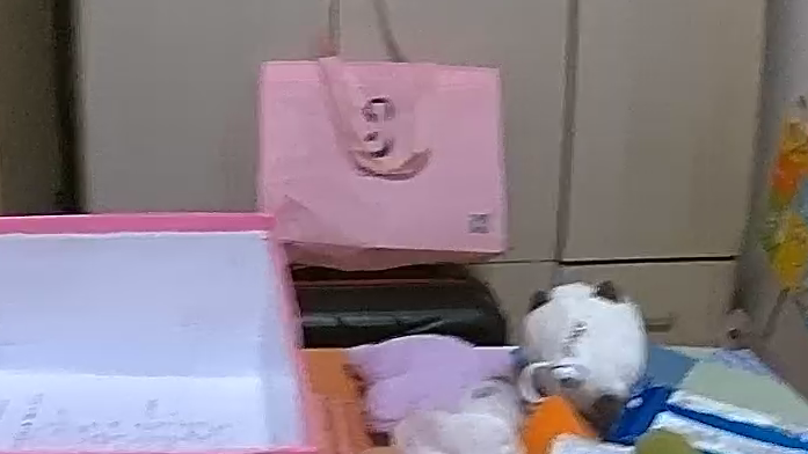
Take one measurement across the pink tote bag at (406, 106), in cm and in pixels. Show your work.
Physical size ≈ 31.5 cm
Edge pixels: (259, 114), (500, 102)
Size in the image = sqrt((500 - 259)^2 + (114 - 102)^2) = 241 px
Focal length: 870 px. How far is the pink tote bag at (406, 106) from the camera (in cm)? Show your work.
Distance from the camera = focal length * physical size / size in the image = 870 * 31.5 / 241 = 113.7 cm
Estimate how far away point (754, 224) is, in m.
1.31
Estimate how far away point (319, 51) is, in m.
1.14
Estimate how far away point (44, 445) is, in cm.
46.5
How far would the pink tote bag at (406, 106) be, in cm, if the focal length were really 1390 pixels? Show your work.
Distance from the camera = focal length * physical size / size in the image = 1390 * 31.5 / 241 = 181.7 cm
